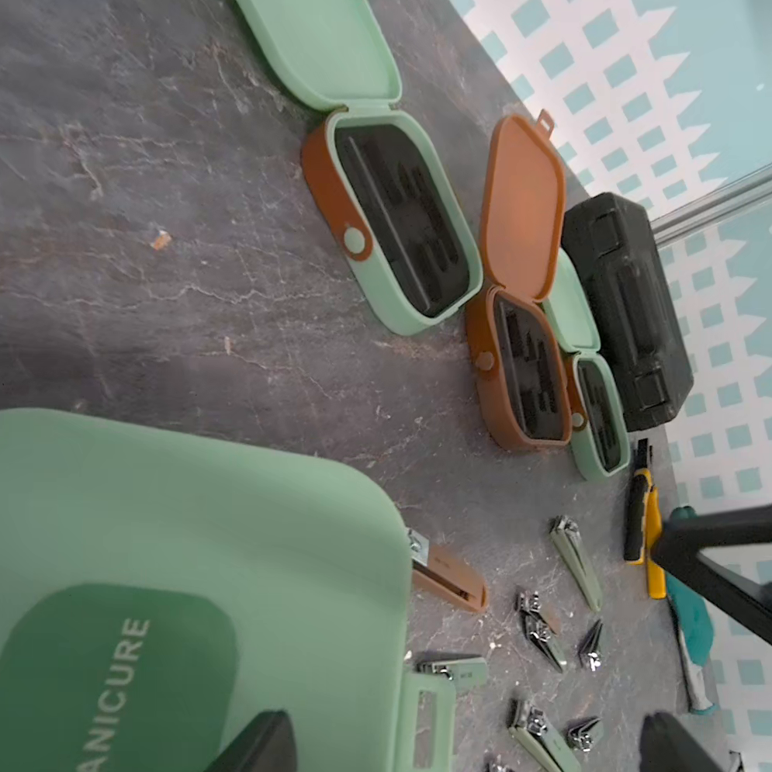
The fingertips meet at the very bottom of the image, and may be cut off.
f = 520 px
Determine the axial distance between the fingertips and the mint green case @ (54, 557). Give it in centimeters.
Approx. 2.2 centimetres.
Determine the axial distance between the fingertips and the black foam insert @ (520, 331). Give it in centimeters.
Approx. 31.6 centimetres.
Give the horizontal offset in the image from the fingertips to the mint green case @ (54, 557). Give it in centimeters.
8.2 centimetres to the left.
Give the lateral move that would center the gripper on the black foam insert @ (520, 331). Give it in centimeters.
4.4 centimetres to the right.
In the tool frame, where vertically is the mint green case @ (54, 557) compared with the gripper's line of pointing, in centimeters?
2.2 centimetres up.
